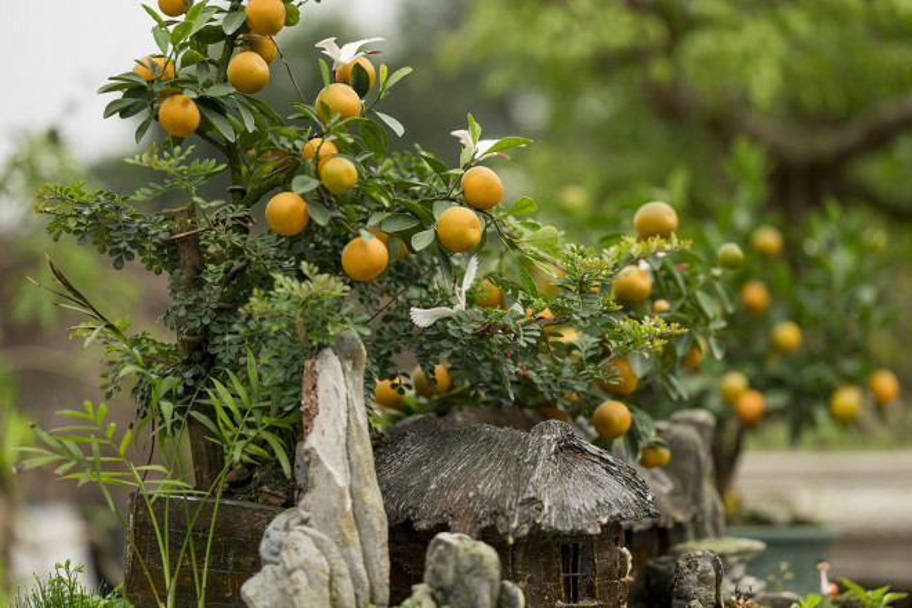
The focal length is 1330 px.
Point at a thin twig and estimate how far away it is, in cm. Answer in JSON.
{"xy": [289, 69], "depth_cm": 87.3}
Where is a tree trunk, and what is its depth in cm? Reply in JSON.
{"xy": [190, 344], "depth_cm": 91.2}
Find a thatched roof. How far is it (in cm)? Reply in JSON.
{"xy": [506, 480], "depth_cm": 84.9}
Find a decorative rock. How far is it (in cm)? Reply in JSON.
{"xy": [695, 470], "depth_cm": 115.2}
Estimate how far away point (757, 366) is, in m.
1.443
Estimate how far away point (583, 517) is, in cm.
82.5
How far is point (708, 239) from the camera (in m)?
1.346
